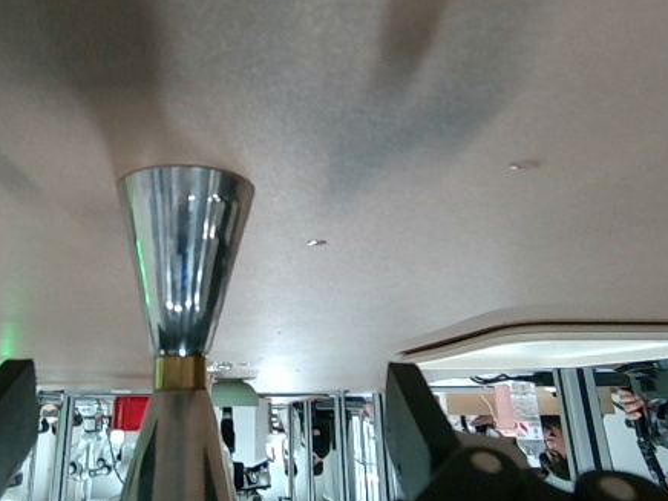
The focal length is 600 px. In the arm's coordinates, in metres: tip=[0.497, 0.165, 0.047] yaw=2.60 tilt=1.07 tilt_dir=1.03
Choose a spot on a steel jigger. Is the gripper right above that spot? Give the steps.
Steel jigger: pixel (184, 259)
Going straight down, the gripper lands at: (211, 345)
Gap right in the image ~ -0.006 m
Gap up in the image ~ 0.017 m
Image right, in the arm's axes = (cos(yaw), sin(yaw)) = (cos(2.60), sin(2.60)) = (-0.857, 0.516)
Image up, in the arm's axes = (-sin(yaw), cos(yaw)) = (-0.516, -0.857)
Move = gap right * image right + gap up * image up = -0.006 * (-0.857, 0.516) + 0.017 * (-0.516, -0.857) = (-0.004, -0.018) m
New position = tip + move = (0.497, 0.165) + (-0.004, -0.018) = (0.493, 0.147) m
Distance to move = sqrt((-0.004)**2 + (-0.018)**2) = 0.018 m
Lined up (within 0.02 m)? 0.018 < 0.02, so yes
